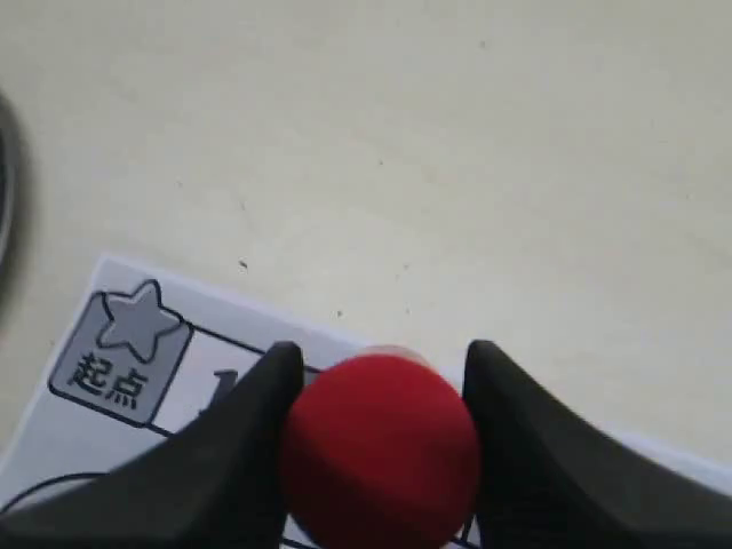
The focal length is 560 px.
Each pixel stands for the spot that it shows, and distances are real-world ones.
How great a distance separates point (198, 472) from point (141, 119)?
26.6 centimetres

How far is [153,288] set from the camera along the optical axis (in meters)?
0.266

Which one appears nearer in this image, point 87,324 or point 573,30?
point 87,324

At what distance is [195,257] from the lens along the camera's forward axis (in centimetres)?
26.9

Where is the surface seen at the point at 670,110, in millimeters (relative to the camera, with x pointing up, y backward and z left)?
(68, -273, -147)

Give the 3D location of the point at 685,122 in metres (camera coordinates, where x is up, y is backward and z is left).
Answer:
(0.061, -0.270, -0.152)

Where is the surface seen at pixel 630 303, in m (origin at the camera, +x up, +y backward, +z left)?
(-0.023, -0.245, -0.115)

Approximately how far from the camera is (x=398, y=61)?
0.295 metres

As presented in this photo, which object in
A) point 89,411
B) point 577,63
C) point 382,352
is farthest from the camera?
point 577,63

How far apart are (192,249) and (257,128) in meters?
0.070

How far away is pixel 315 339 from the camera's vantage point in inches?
9.92

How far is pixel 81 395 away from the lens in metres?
0.253

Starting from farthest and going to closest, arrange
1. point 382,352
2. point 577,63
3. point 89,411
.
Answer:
point 577,63 > point 89,411 > point 382,352

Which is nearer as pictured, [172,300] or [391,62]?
[172,300]

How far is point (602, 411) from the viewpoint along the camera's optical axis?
9.12 inches

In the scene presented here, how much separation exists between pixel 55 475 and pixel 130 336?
64mm

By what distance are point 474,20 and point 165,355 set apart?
22.9 cm

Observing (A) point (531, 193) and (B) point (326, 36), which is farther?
(B) point (326, 36)

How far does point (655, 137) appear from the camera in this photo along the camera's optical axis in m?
0.269

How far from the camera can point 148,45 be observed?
0.312 m

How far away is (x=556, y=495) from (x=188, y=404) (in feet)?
0.694

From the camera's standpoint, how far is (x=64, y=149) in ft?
0.967

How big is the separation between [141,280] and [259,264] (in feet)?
0.185
